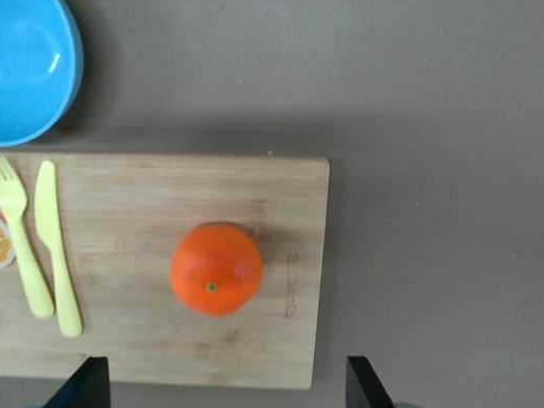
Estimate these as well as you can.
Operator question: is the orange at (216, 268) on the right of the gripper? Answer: No.
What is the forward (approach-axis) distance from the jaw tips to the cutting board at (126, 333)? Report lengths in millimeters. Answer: 223 millimeters.
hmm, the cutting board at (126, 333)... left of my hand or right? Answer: Left.
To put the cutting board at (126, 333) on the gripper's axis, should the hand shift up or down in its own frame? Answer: Down.
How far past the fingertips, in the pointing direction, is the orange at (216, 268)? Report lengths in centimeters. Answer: 14.0 centimeters.
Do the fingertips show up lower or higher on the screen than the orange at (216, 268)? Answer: Lower.
